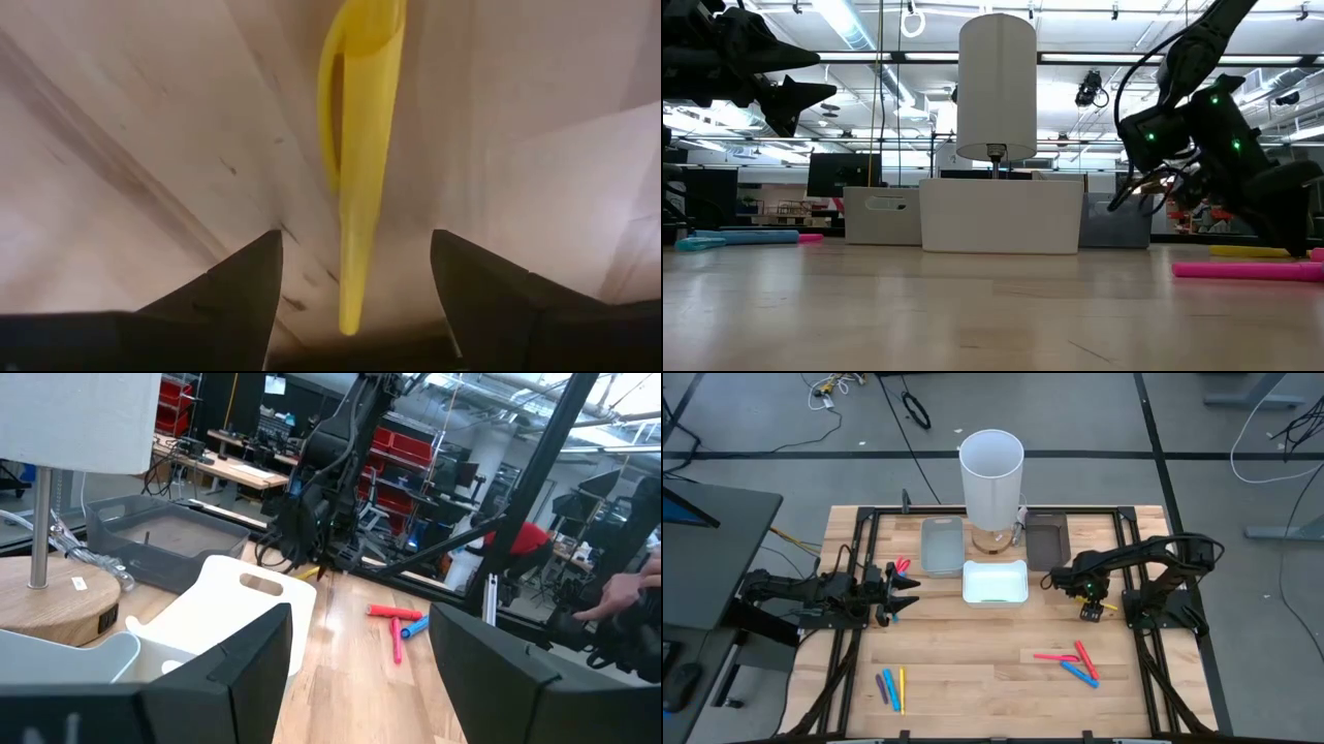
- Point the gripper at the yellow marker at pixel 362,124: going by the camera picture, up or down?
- Up.
